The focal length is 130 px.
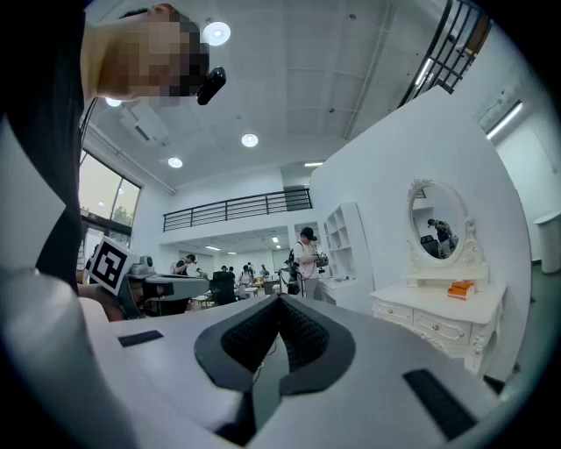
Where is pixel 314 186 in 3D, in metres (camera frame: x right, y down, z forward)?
(1.002, -1.254, 3.843)

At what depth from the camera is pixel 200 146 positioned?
12.468 feet

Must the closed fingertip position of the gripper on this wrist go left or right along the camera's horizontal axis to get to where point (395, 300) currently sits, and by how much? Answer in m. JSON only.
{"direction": "right", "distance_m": 0.821}

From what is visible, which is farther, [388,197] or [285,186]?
[285,186]

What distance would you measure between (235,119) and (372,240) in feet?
15.61

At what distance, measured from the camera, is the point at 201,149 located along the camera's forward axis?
3934mm

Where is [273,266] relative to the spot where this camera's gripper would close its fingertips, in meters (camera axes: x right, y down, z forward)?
(-0.308, 1.618, 5.498)

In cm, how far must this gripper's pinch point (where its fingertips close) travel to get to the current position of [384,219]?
167.1

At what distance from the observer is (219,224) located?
4365 mm

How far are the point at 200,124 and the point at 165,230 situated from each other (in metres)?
4.25

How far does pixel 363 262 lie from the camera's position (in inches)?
63.98

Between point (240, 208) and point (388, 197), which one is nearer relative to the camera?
point (388, 197)

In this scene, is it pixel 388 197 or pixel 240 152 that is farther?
pixel 240 152

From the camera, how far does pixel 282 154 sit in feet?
15.89

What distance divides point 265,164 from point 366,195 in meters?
4.37

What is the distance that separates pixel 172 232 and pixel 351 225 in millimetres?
5896

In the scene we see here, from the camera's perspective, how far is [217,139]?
379.9 centimetres

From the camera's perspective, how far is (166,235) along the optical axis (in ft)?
14.16

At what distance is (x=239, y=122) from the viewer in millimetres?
3447

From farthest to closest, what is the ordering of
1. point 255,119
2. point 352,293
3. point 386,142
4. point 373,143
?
point 255,119 → point 352,293 → point 373,143 → point 386,142

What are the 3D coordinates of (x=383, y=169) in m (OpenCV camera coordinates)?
(1.110, -0.630, 1.157)

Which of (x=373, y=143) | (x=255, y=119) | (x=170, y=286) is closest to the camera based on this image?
(x=170, y=286)

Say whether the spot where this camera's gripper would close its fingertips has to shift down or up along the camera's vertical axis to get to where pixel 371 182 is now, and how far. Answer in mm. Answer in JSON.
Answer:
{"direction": "up", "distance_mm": 611}

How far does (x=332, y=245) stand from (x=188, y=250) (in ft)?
19.38

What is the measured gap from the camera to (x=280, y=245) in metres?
5.64

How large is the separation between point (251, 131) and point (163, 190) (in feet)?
14.56

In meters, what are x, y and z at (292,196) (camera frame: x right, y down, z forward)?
(0.399, -1.103, 4.642)
